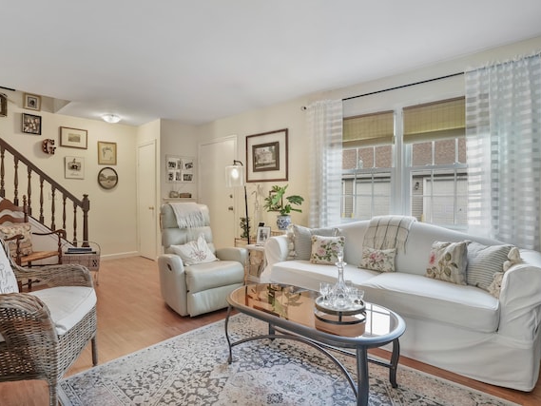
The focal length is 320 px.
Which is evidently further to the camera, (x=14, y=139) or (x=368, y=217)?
(x=14, y=139)

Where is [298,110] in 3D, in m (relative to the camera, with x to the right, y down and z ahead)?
(0.36, -1.21, 4.21)

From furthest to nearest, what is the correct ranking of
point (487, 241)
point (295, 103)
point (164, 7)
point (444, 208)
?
point (295, 103) > point (444, 208) > point (487, 241) > point (164, 7)

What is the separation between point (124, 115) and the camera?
16.6 ft

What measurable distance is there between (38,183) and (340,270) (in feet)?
16.3

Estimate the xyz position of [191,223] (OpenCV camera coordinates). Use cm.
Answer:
(-88, 23, 361)

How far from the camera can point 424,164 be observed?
3290 millimetres

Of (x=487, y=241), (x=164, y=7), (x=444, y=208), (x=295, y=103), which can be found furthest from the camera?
(x=295, y=103)

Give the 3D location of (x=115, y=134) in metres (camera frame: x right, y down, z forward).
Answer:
(-2.74, -1.21, 5.70)

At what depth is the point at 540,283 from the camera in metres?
1.87

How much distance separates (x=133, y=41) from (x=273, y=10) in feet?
4.03

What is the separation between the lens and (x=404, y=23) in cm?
241

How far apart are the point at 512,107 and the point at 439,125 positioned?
58cm

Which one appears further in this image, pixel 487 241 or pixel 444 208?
pixel 444 208

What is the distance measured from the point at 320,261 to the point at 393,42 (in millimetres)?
2024

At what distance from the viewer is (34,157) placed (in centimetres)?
488

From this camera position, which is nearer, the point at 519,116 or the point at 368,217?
the point at 519,116

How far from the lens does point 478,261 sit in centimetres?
238

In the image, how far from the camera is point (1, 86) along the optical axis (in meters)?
3.75

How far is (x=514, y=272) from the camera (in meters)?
1.96

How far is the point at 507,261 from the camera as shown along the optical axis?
222 centimetres

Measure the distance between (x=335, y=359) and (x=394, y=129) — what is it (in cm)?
250

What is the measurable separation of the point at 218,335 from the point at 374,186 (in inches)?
89.2
